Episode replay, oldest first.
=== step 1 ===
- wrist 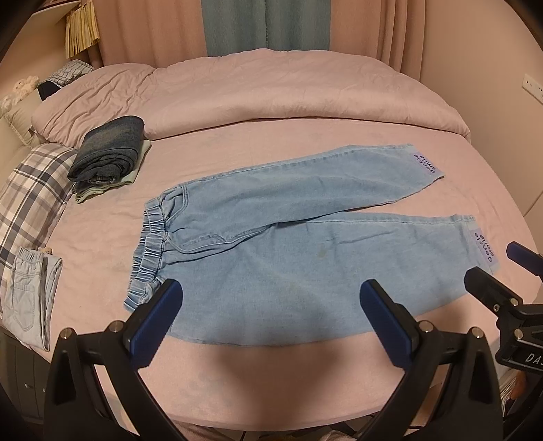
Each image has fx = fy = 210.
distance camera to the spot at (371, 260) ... 29.3 centimeters
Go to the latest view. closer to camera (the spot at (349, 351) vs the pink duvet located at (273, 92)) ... the spot at (349, 351)
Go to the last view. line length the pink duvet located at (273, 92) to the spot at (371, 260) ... 52.1 centimeters
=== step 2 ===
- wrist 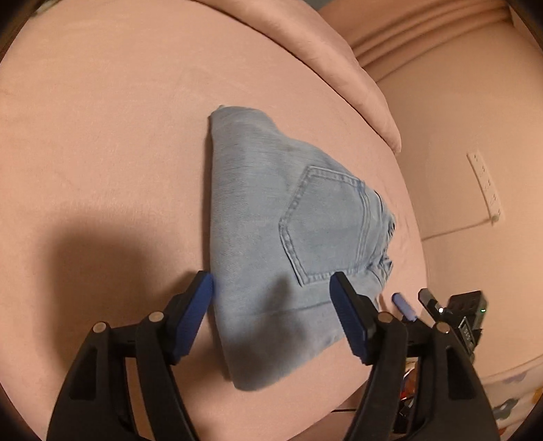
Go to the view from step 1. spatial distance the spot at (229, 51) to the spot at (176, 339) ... 136.2 centimeters
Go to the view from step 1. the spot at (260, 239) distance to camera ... 32.6 centimeters
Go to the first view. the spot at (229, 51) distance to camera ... 94.4 centimeters
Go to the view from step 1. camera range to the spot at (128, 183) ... 44.7 centimeters
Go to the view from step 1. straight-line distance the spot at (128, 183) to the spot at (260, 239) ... 38.7 centimeters
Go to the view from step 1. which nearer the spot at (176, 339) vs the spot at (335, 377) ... the spot at (335, 377)
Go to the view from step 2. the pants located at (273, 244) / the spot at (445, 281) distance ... 122.3 centimeters
